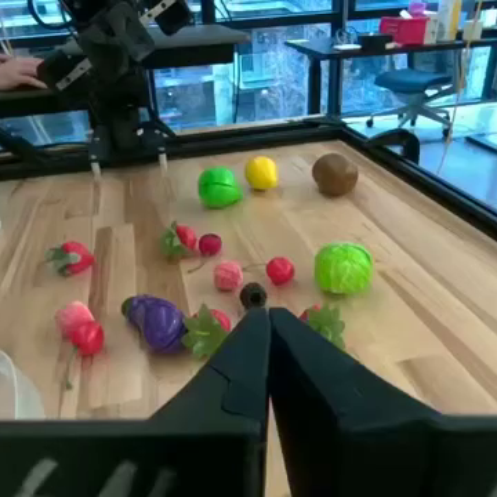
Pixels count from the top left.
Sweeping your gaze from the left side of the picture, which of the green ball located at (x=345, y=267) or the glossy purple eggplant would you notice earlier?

The glossy purple eggplant.

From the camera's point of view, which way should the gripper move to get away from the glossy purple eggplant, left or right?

Right.

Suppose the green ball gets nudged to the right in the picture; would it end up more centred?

No.

